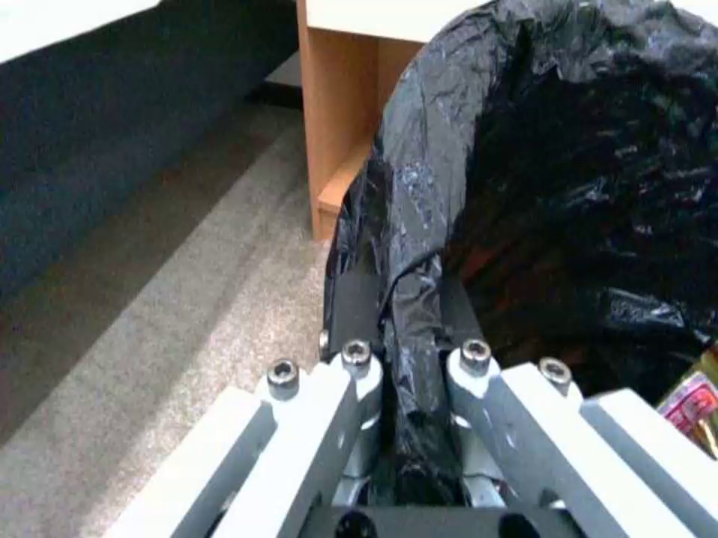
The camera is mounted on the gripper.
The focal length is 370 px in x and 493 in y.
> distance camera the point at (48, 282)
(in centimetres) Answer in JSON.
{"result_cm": 60.2}
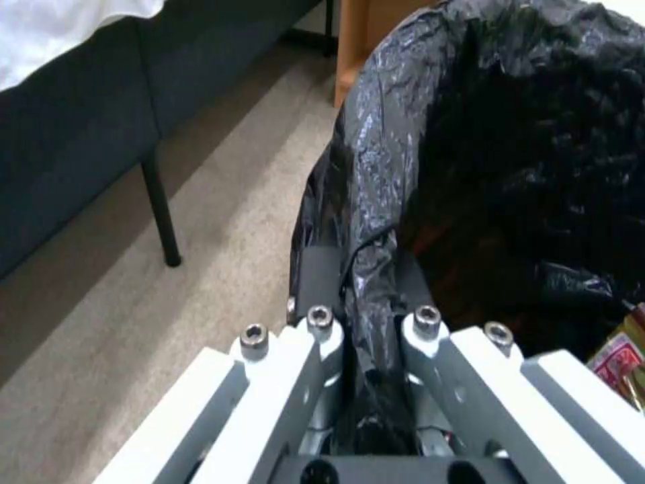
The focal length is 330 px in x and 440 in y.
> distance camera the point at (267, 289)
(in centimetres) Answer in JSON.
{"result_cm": 58.4}
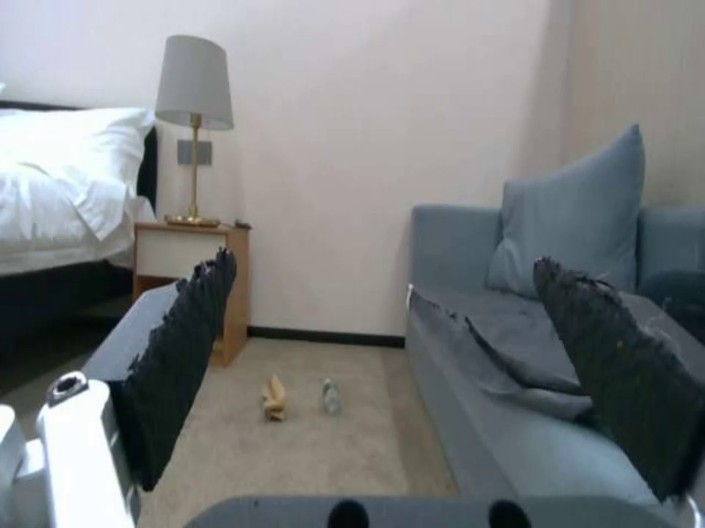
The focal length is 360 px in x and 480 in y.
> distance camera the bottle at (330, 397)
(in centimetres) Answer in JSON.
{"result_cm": 122.2}
